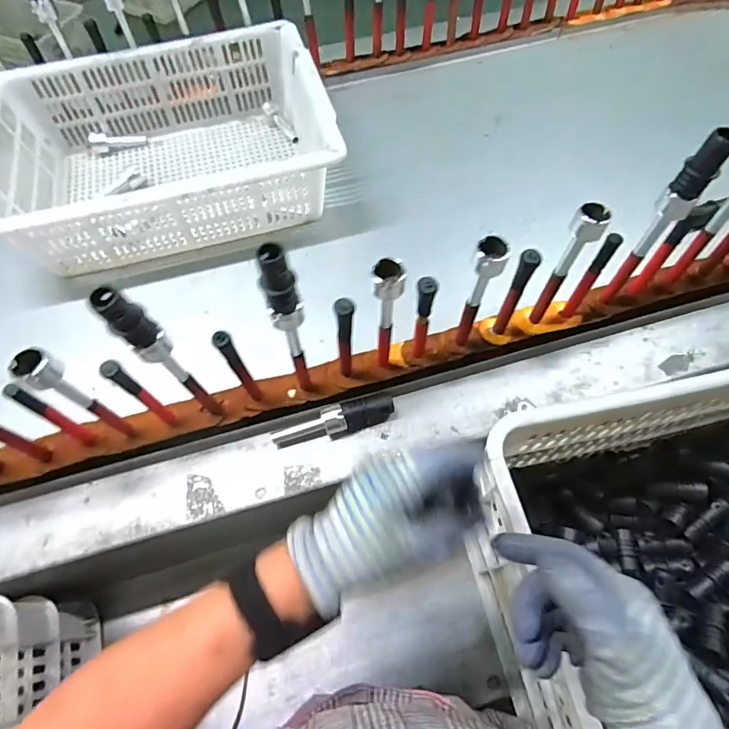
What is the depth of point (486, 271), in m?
0.516
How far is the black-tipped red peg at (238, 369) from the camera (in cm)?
51.6
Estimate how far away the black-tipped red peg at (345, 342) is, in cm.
53.0
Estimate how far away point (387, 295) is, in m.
0.501
